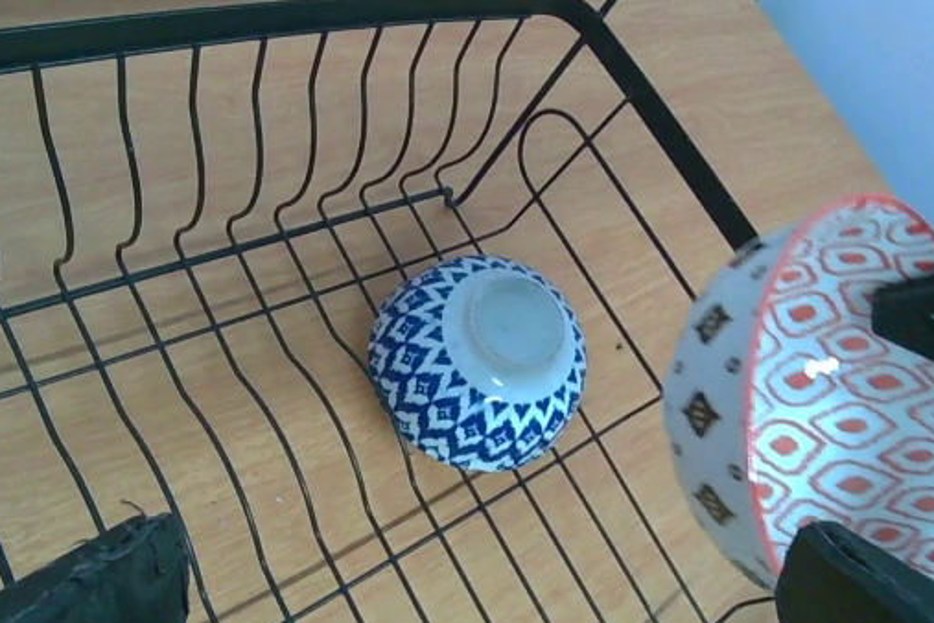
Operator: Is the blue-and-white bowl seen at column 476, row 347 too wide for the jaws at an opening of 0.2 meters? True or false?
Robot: false
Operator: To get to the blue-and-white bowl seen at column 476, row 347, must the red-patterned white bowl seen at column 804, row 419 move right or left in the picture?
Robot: left
